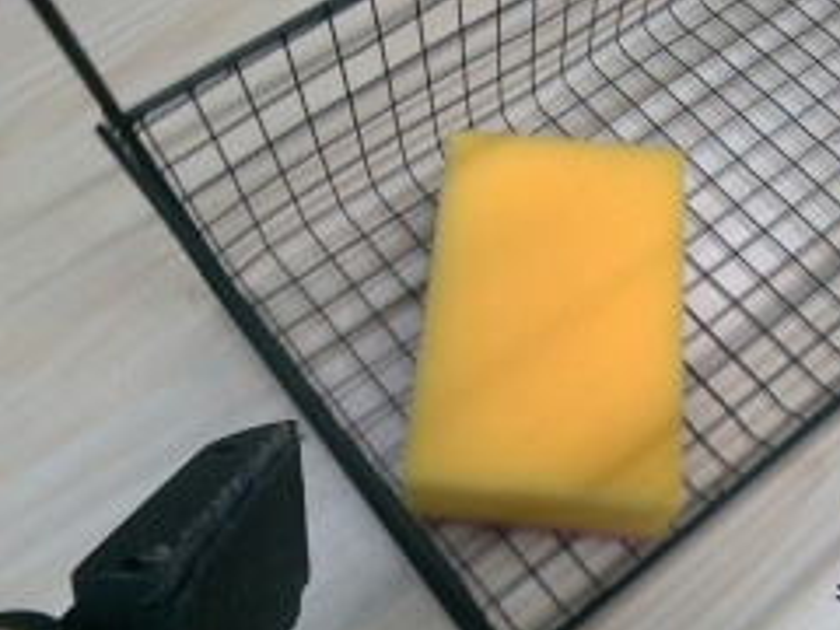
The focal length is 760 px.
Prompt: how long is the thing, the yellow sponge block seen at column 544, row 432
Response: 10.8 centimetres

